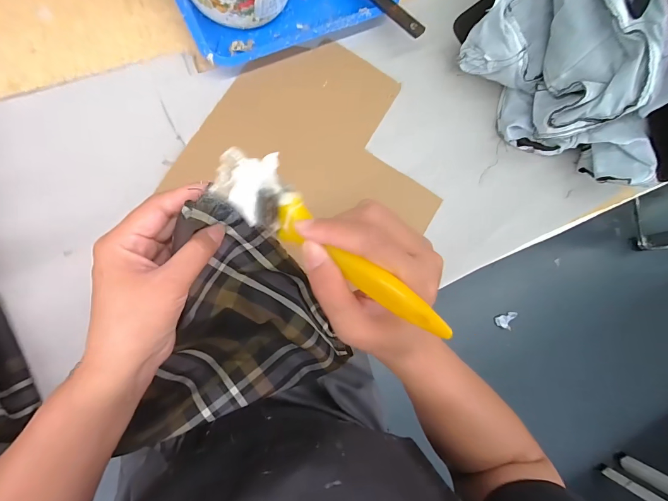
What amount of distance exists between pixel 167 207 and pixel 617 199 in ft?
1.984

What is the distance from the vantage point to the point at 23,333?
39.4cm

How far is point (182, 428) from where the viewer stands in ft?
0.953

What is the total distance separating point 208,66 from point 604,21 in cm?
46.1

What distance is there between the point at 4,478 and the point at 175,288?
0.159m

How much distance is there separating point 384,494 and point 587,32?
510 millimetres

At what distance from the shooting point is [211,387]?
1.021 feet

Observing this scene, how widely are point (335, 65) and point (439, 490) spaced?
486 millimetres

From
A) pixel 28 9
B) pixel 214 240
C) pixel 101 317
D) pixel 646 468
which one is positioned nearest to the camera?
pixel 101 317

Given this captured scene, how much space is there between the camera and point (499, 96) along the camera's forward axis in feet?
1.672

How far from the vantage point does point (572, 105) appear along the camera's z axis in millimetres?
413

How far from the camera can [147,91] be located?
43.3cm

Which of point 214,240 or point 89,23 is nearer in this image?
point 214,240

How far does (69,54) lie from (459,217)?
1.792ft

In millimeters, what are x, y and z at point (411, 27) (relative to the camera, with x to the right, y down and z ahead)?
(101, -292, 459)

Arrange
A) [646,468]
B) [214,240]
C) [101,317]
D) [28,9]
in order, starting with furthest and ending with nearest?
[646,468] > [28,9] > [214,240] > [101,317]

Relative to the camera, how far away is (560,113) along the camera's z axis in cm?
42.7

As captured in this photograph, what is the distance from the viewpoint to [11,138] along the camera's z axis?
15.49 inches

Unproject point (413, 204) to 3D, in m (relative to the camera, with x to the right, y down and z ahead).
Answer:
(0.111, -0.065, 0.489)

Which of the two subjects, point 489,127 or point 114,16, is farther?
point 489,127

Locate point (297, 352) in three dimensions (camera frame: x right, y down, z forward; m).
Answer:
(-0.035, 0.099, 0.340)

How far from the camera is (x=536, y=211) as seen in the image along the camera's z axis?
0.503 metres
